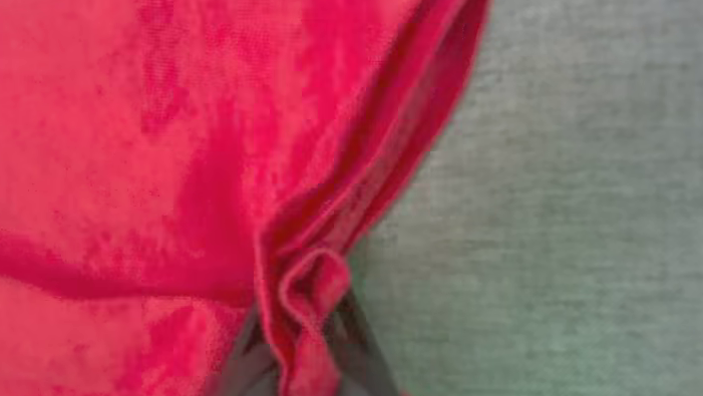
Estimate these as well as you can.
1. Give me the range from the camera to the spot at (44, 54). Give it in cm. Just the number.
9.6
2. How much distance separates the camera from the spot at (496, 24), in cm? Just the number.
9.5
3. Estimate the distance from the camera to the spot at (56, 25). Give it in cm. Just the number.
9.5
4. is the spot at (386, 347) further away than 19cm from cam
no
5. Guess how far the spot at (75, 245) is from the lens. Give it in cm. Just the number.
9.6
